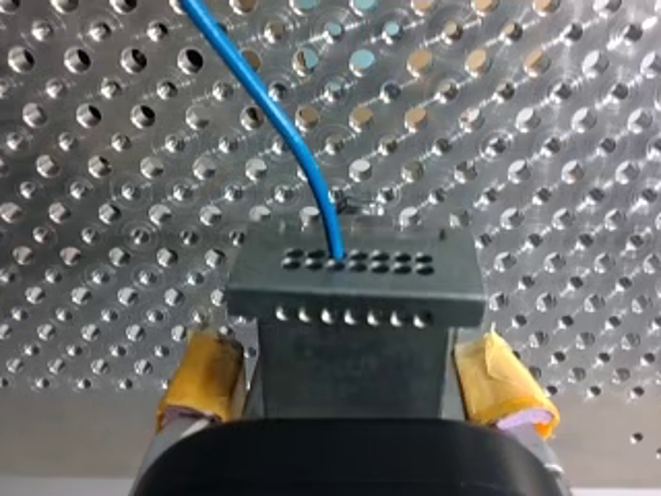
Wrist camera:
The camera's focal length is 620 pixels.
What's the range from the camera to the connector located at column 352, row 284? No need to be exact.

11 centimetres

What's the range from the camera to the point at column 100, row 153? No need to be exact.

24 centimetres

What's the range from the camera to the point at column 333, row 75? No need to be exact.

22 centimetres

What's the range from the camera to the point at column 77, row 414? No need to be exact.

31 centimetres

What's the range from the camera to the point at column 345, row 327? No need to be exact.

11 centimetres

What's the range from the camera to the point at column 145, row 112? No need to be exact.

24 centimetres

the depth at the point at column 96, row 139? No need to be exact.

24 centimetres

How far is the point at column 77, row 414 from the connector located at column 352, row 284? No need to be exact.

25 centimetres

